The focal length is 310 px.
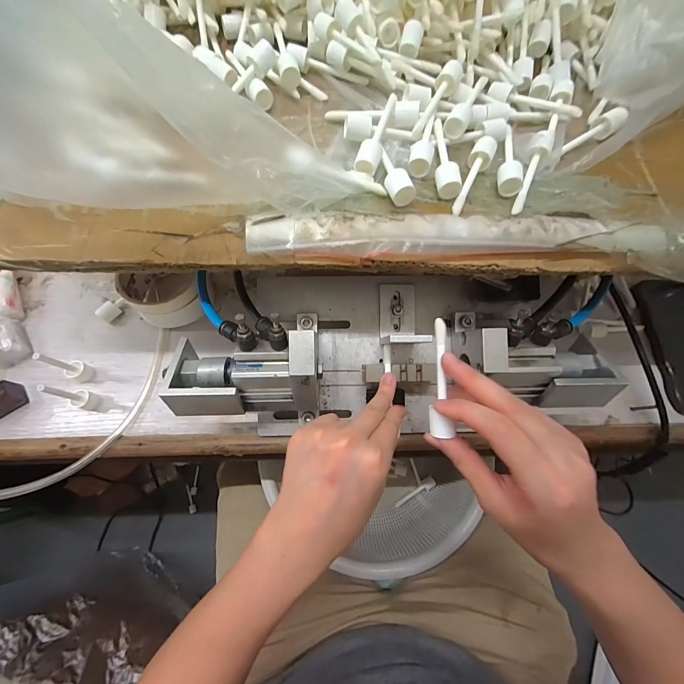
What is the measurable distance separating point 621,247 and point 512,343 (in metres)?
0.097

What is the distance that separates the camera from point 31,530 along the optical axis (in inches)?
32.89

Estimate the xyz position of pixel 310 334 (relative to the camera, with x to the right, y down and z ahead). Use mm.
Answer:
(-25, -6, 246)

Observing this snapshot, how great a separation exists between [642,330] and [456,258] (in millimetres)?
325

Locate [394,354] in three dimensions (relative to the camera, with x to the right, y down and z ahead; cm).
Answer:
(5.3, 1.3, 31.5)

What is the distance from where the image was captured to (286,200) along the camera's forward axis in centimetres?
20.7

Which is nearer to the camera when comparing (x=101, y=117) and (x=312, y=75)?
(x=101, y=117)

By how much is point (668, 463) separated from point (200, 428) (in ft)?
5.700

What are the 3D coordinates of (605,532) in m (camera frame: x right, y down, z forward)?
(0.166, 0.120, 0.196)

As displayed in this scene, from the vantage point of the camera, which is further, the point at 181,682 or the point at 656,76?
the point at 656,76

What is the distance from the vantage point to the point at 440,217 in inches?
8.83

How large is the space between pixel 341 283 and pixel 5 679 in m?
0.706

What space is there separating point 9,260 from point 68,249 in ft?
0.140

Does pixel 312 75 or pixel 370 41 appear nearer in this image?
pixel 370 41

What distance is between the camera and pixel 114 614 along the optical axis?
49.9 centimetres

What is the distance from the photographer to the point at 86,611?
0.499 meters

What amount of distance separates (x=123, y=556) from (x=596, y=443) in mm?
851

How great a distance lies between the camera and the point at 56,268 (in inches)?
9.29

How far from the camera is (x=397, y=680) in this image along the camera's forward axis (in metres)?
0.282

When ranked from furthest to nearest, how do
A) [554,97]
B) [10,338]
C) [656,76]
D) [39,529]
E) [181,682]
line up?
1. [39,529]
2. [10,338]
3. [554,97]
4. [656,76]
5. [181,682]

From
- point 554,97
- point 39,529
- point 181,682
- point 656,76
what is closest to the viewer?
point 181,682

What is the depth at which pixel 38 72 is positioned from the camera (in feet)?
0.673

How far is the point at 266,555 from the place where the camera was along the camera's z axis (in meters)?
0.202
